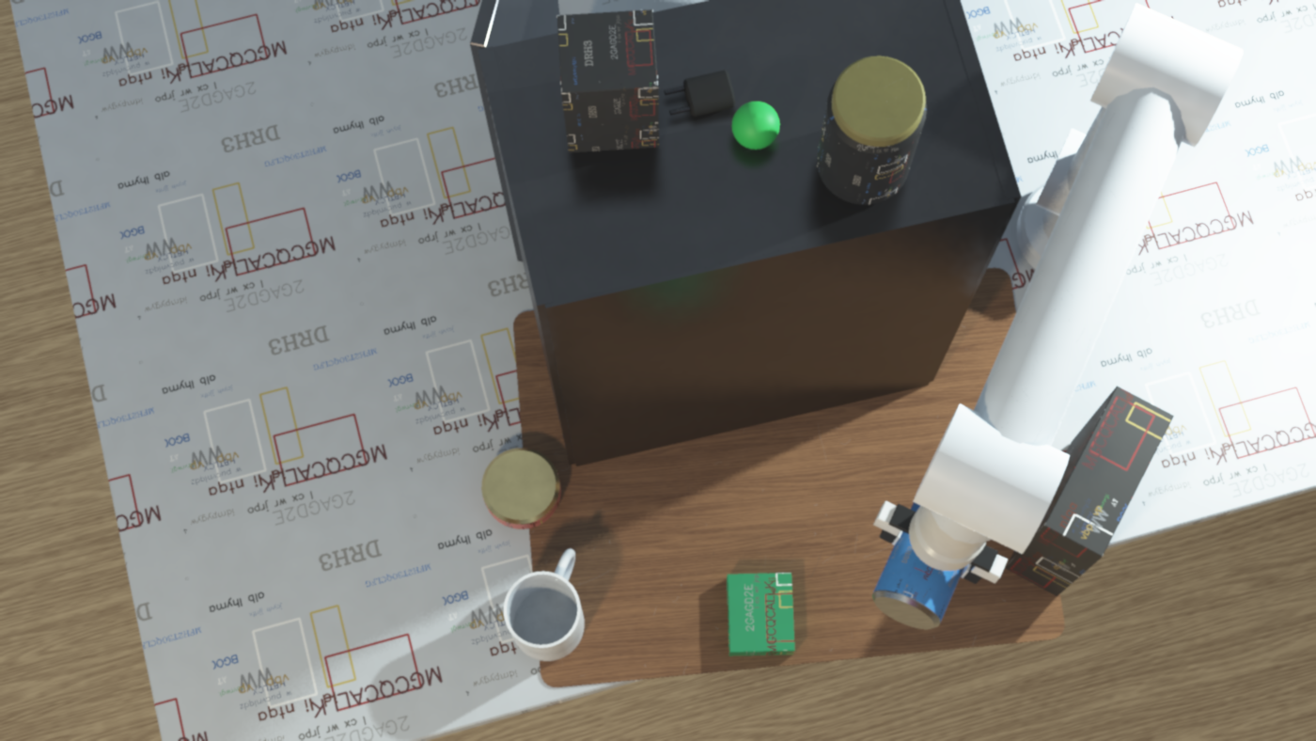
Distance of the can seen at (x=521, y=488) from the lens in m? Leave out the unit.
2.09

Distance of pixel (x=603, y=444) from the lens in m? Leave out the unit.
2.07

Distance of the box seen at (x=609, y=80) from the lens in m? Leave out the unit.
1.52

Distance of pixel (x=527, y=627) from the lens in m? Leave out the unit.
2.08

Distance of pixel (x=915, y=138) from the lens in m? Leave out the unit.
1.51

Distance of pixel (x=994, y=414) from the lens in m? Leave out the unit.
1.55

